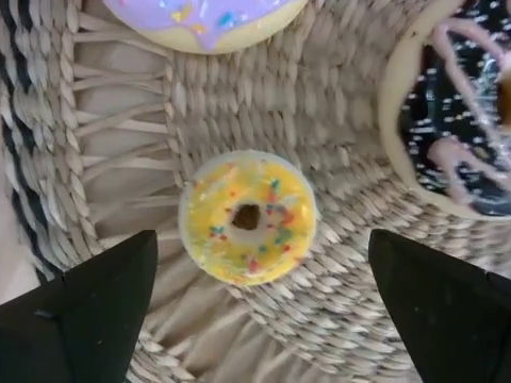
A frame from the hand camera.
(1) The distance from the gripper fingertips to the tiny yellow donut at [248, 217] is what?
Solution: 1.7cm
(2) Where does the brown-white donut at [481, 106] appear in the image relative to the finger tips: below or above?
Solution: above
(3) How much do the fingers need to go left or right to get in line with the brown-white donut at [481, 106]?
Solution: right 6.5cm
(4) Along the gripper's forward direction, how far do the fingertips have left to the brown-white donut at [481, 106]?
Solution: 1.3cm
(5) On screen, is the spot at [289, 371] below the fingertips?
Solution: yes
